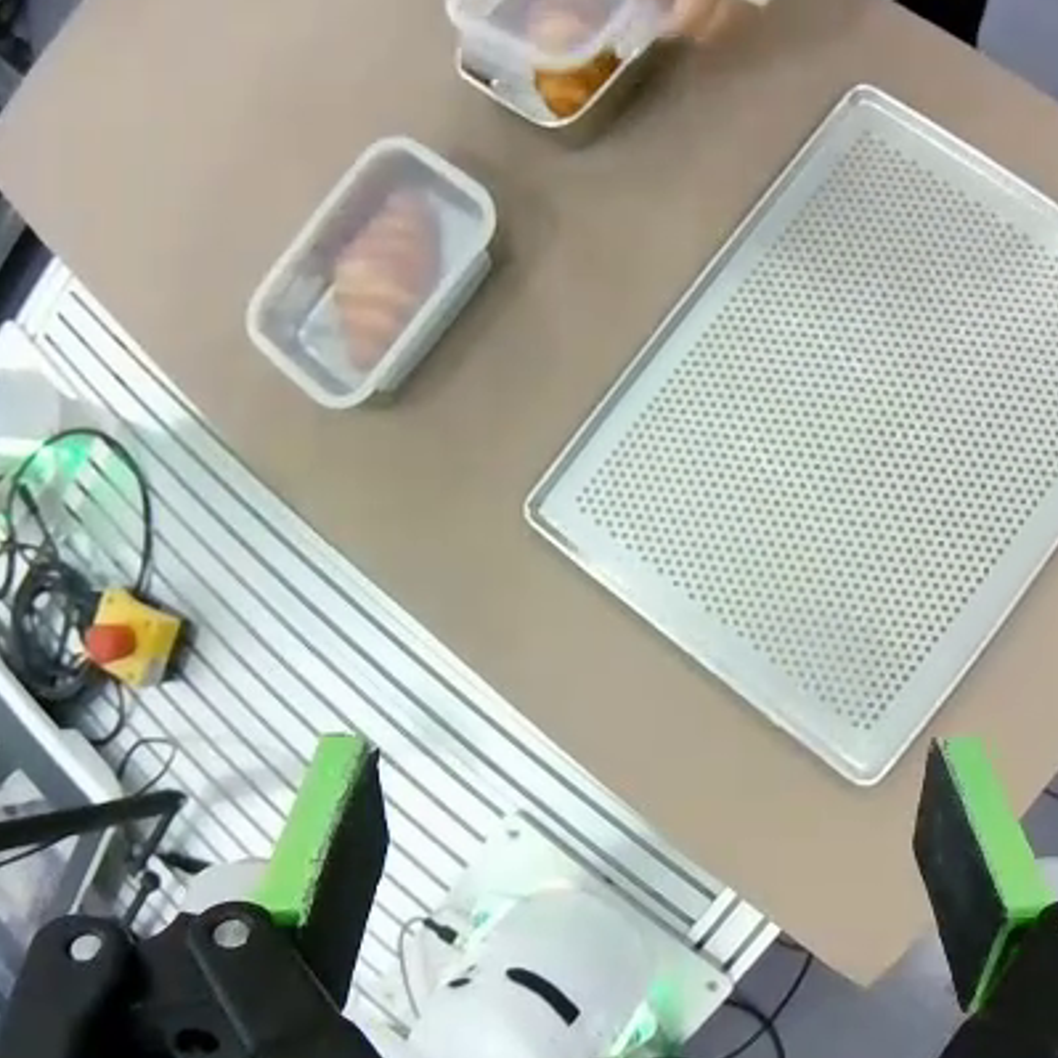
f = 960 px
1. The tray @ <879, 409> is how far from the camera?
64.2 cm.
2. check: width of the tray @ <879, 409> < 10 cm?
No.
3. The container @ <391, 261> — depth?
70.4 cm.
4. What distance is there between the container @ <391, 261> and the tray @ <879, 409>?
37.9 cm.
